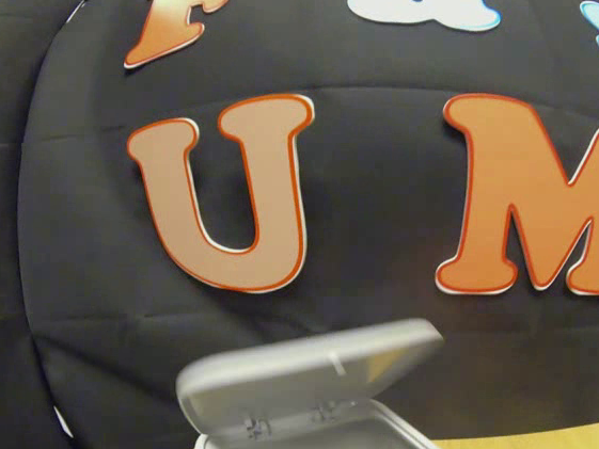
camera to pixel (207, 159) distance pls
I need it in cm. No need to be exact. Estimated at 53 cm.
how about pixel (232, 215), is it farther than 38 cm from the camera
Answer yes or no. yes
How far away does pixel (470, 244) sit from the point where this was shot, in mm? 446 mm, roughly.
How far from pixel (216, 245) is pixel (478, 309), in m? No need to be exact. Just about 0.43 m.
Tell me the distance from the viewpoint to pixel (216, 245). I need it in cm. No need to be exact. 54 cm from the camera.
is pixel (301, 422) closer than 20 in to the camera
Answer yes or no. yes
